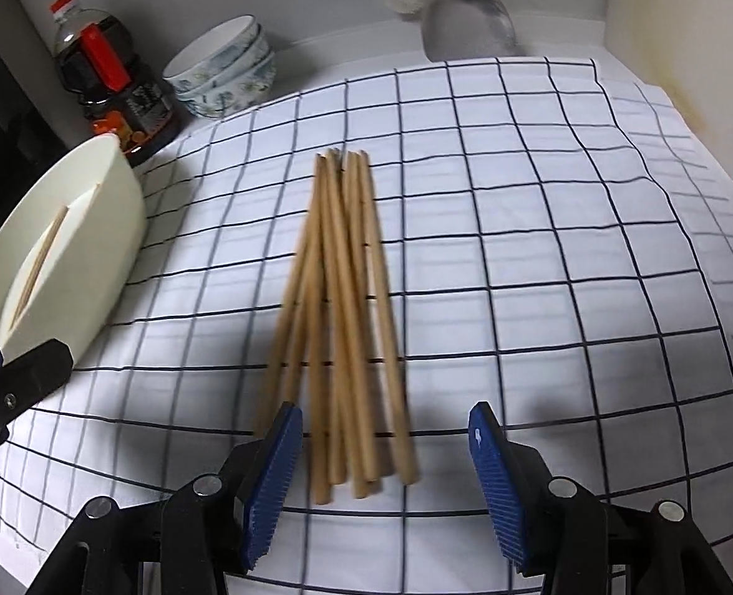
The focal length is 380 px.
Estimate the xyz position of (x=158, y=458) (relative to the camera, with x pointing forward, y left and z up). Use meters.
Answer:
(0.196, 0.129, -0.096)

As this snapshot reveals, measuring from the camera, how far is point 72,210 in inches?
14.24

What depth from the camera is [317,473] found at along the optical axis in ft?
0.56

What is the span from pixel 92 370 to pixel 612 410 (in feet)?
1.16

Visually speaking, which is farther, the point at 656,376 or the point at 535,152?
the point at 535,152

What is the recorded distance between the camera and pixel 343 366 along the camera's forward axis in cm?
19.7

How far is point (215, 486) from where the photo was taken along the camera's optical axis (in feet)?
0.24

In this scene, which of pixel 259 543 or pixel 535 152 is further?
pixel 535 152

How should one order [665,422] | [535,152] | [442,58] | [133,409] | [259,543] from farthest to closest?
[442,58], [535,152], [133,409], [665,422], [259,543]

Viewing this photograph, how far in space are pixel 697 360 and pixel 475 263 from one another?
14.5 centimetres

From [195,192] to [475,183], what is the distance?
9.81 inches

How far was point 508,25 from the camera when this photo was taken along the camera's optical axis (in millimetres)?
297

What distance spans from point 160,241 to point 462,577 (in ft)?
1.09

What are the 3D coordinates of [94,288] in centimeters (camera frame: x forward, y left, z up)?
(23.9, 20.7, 1.1)

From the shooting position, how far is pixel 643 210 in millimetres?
205

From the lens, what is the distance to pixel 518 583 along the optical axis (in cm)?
12.2

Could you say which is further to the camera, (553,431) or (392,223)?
(392,223)

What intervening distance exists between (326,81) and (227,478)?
43.3cm

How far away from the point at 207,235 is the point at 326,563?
0.25 m

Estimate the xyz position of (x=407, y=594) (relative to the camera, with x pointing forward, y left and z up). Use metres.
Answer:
(0.131, -0.016, -0.129)

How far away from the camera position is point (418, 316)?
208mm

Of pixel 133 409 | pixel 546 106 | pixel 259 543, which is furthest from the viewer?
pixel 546 106

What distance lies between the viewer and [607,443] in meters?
0.15
